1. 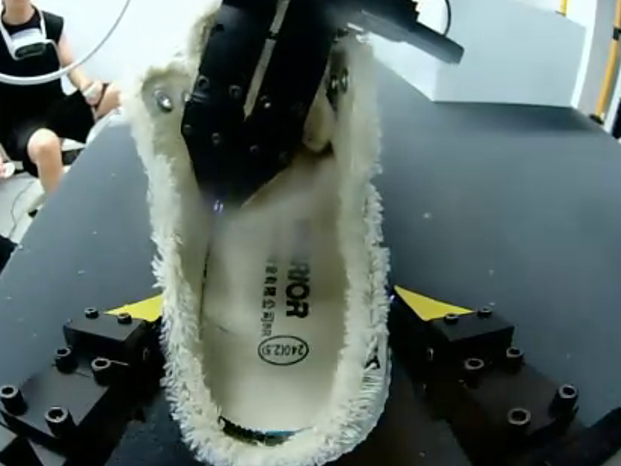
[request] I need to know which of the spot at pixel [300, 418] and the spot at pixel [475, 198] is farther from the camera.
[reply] The spot at pixel [475, 198]
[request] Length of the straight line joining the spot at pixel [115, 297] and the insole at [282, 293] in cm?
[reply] About 9.5 cm
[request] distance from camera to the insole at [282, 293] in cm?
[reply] About 11.1 cm
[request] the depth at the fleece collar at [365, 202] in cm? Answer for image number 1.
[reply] About 10.1 cm
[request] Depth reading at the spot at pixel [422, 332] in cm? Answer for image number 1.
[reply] About 8.8 cm
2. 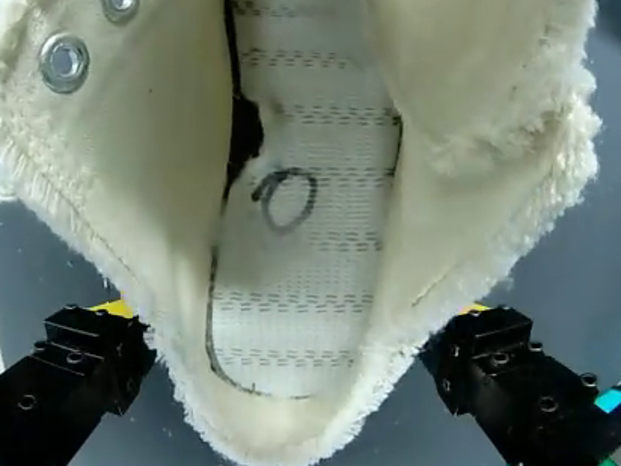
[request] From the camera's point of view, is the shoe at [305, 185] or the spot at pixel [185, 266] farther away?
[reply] The shoe at [305, 185]
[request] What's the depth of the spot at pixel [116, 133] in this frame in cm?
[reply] About 5.7 cm
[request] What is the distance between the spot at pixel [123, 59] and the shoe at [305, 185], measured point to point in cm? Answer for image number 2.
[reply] About 8.2 cm
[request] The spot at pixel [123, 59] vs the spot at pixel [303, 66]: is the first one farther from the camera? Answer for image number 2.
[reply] No
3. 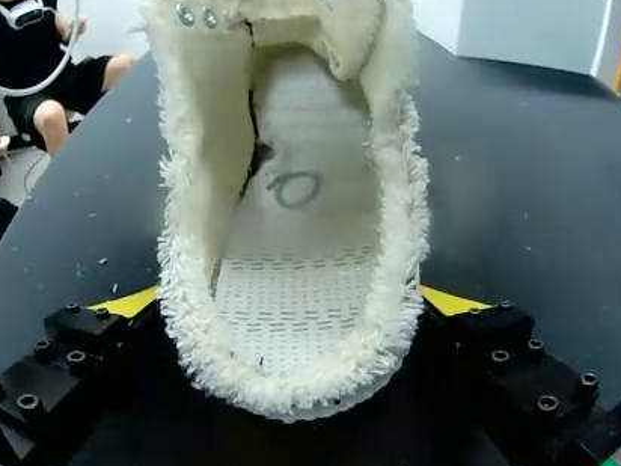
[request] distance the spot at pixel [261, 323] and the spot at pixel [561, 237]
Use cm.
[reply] About 14.9 cm
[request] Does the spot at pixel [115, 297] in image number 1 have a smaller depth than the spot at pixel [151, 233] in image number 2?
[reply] No
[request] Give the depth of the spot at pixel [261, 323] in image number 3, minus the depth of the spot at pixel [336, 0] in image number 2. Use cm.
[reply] -2.1 cm
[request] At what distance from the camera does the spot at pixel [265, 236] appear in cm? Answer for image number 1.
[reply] About 12.2 cm
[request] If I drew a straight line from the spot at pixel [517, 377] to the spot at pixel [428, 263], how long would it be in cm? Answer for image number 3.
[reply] About 7.1 cm
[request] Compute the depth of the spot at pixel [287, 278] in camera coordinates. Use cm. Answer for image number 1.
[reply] About 11.4 cm
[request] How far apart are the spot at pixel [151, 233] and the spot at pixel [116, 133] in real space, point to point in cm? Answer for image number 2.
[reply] About 2.7 cm
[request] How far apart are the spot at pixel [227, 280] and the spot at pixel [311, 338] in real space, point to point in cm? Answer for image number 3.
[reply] About 3.6 cm
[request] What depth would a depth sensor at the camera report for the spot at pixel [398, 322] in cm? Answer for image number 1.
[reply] About 10.5 cm
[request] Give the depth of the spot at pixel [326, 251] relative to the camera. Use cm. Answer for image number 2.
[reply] About 12.4 cm
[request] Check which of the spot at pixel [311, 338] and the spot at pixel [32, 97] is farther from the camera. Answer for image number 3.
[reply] The spot at pixel [32, 97]
